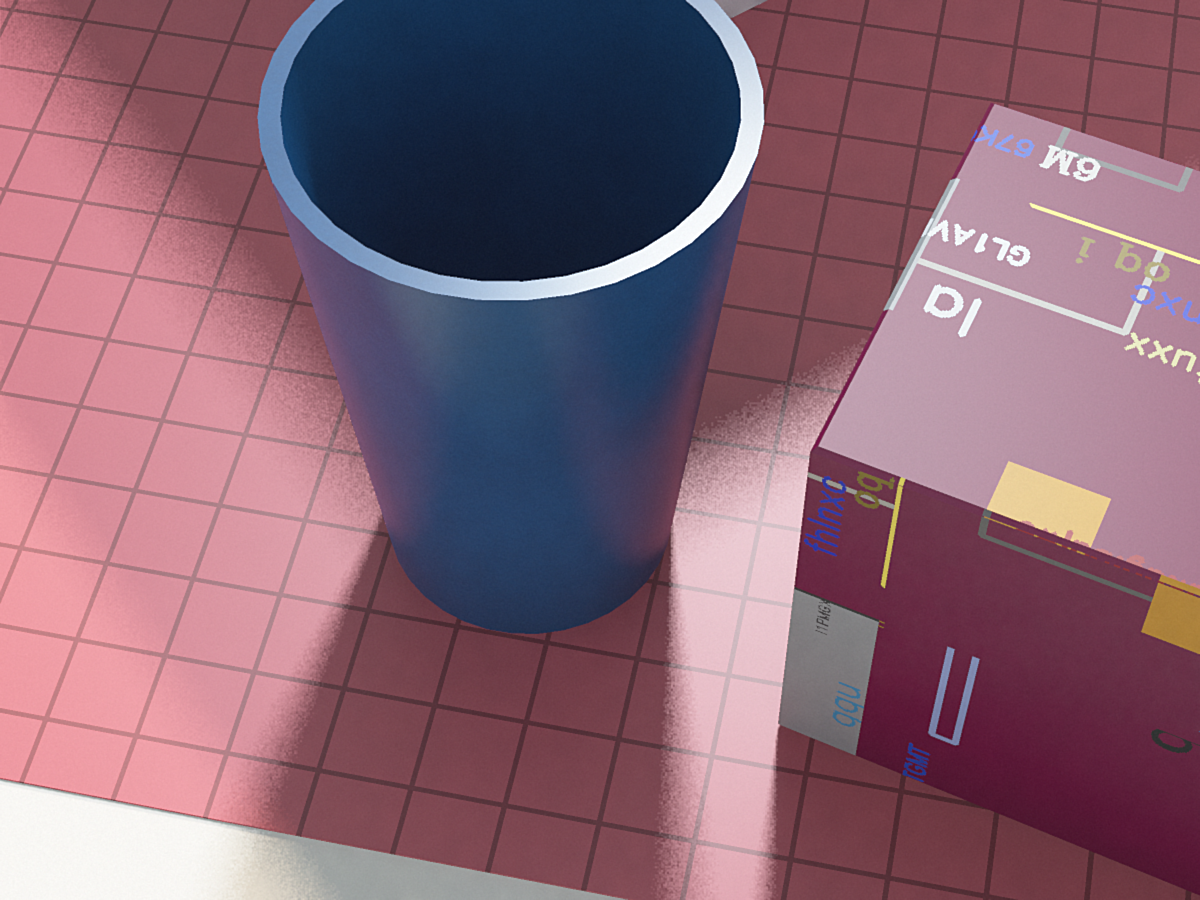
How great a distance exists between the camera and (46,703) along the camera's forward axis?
382 mm

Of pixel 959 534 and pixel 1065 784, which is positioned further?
pixel 1065 784

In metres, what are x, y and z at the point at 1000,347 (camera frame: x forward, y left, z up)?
(0.327, -0.054, 0.014)

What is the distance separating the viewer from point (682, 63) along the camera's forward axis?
1.121 ft

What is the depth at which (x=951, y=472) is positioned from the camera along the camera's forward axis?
0.315m

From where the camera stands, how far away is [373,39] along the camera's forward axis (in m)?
0.343

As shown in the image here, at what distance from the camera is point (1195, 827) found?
34.7 centimetres

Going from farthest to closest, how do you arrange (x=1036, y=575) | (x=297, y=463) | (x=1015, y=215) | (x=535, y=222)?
(x=297, y=463) → (x=535, y=222) → (x=1015, y=215) → (x=1036, y=575)

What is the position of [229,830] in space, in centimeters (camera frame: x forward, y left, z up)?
(36.9, 5.7, -5.8)

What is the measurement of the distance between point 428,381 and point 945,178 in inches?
6.09

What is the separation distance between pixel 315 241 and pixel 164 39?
171 millimetres

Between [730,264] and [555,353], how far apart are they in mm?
34

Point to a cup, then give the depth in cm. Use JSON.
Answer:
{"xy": [517, 182], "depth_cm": 37.4}

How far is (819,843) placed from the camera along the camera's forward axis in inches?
14.46

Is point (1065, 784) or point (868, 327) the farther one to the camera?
point (868, 327)

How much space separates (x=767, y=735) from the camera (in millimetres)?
378

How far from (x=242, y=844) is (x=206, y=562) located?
2.04 inches

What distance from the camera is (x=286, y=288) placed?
1.413 feet
